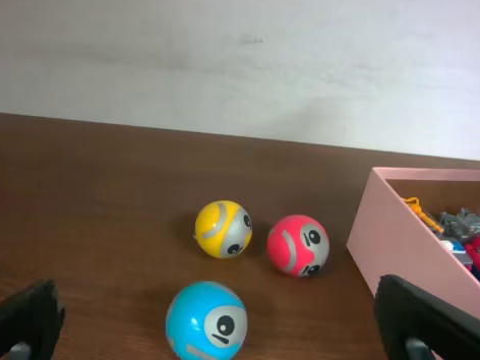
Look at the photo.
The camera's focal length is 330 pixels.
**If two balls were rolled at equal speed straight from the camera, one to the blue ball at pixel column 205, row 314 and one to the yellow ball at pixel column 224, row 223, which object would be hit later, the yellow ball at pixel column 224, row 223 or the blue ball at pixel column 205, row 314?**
The yellow ball

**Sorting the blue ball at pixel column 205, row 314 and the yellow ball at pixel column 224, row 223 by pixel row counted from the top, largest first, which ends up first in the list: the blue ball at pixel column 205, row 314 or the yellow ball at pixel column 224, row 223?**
The blue ball

